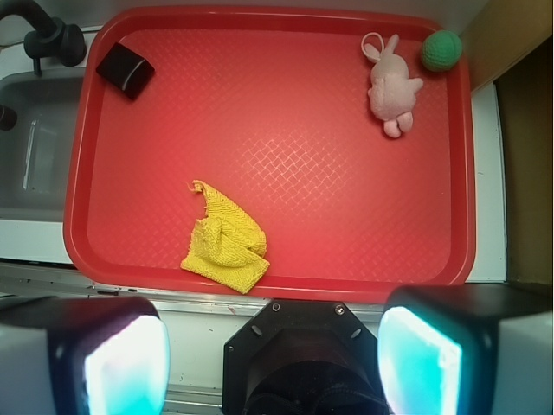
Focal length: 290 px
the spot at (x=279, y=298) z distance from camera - 27.9 cm
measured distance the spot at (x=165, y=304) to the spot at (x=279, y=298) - 11.7 cm
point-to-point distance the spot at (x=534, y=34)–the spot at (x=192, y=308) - 39.4 cm
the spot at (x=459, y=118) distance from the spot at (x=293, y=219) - 20.2 cm
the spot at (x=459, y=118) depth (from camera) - 28.2 cm
